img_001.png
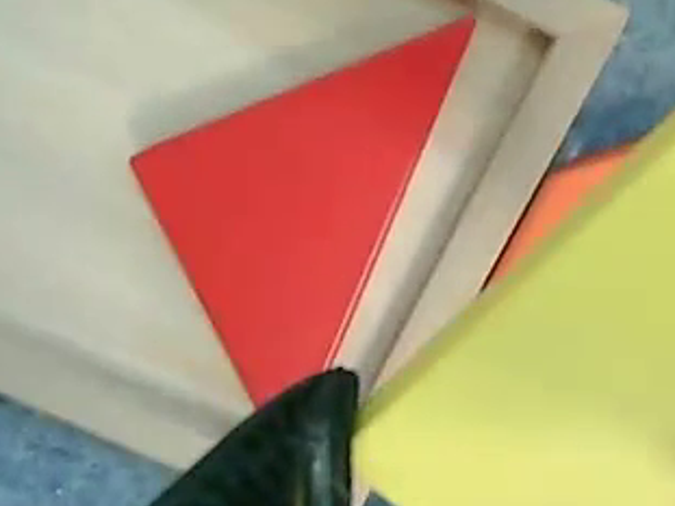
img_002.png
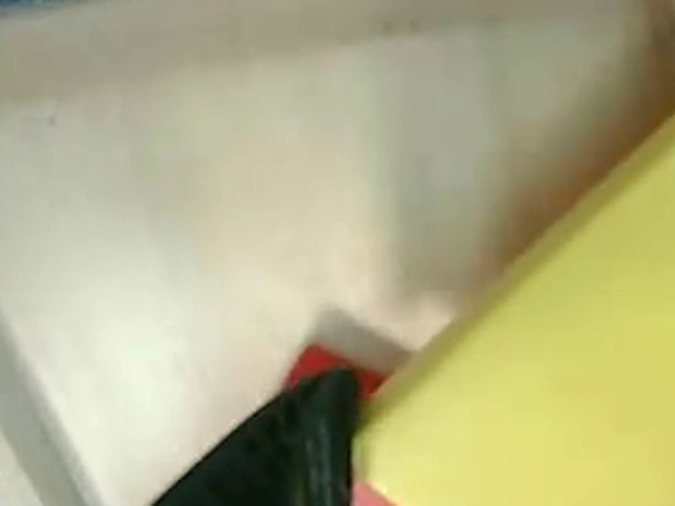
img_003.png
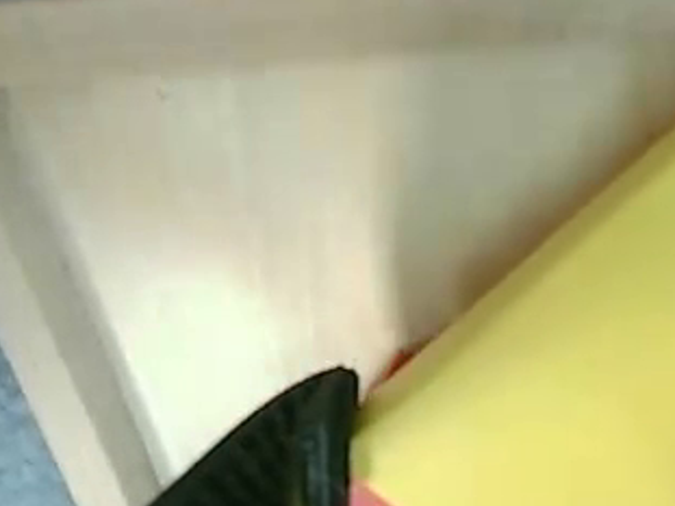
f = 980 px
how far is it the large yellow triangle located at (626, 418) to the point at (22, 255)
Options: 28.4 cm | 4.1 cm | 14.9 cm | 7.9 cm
7.9 cm

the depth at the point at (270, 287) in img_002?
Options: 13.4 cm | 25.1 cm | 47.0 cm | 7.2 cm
13.4 cm

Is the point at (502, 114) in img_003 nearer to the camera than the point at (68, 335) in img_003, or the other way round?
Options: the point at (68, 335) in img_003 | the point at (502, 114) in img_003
the point at (502, 114) in img_003

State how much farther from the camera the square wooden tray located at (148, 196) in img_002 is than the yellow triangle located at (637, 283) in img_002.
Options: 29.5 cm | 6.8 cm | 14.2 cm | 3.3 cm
3.3 cm

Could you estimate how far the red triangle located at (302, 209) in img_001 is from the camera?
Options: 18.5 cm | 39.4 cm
18.5 cm

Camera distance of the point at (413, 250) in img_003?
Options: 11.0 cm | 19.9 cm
11.0 cm

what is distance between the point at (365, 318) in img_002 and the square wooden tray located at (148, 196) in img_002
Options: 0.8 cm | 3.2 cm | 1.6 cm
3.2 cm

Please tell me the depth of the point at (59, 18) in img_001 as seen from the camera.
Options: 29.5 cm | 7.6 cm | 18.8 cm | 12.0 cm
18.8 cm

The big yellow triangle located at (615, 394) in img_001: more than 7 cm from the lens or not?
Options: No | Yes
Yes

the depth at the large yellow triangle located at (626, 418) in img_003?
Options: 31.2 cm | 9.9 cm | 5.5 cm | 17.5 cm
9.9 cm

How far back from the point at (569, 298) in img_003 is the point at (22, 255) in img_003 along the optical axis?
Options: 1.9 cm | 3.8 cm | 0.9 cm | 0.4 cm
3.8 cm

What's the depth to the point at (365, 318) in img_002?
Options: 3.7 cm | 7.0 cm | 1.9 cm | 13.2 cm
13.2 cm

